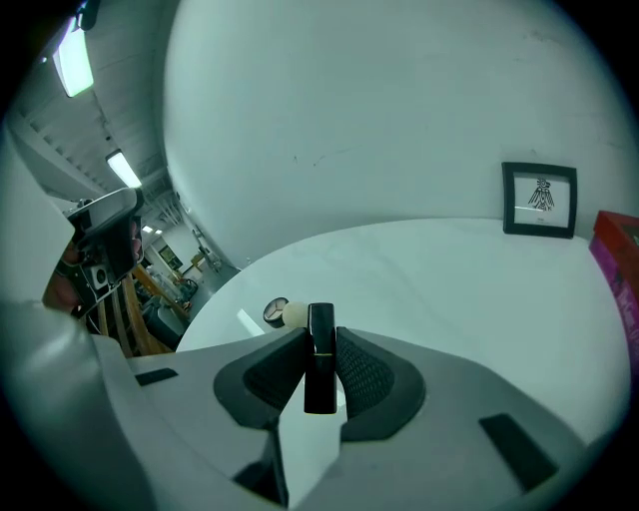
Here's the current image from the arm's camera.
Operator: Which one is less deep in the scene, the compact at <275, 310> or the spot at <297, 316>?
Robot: The spot at <297, 316>
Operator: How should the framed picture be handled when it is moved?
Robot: Grip it gently by the frame's edges.
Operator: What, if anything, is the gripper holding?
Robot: A black cylindrical tube with a gold-coloured band.
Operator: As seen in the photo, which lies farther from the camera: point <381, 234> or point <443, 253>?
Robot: Point <381, 234>
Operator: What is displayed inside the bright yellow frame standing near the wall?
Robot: The frame is black, not yellow; it holds a dark design on white.
